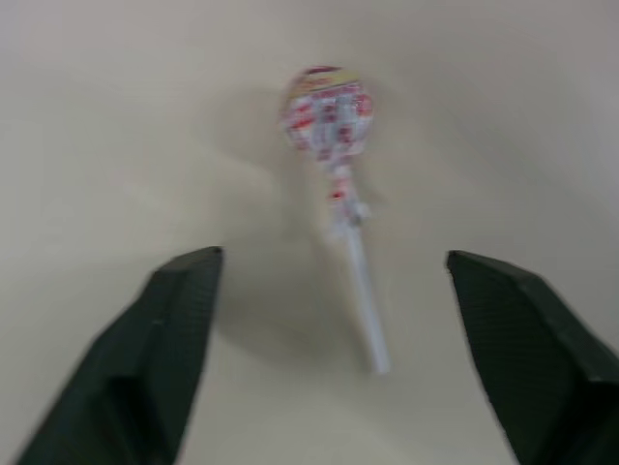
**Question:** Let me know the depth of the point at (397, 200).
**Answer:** 4.5 inches

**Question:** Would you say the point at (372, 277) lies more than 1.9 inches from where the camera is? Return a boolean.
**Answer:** true

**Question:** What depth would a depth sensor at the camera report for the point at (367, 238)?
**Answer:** 4.4 inches

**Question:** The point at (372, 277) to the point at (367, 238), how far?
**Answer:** 0.4 inches

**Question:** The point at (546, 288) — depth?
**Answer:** 2.8 inches

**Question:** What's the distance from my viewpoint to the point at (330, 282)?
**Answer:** 4.2 inches

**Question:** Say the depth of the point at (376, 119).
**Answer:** 4.6 inches

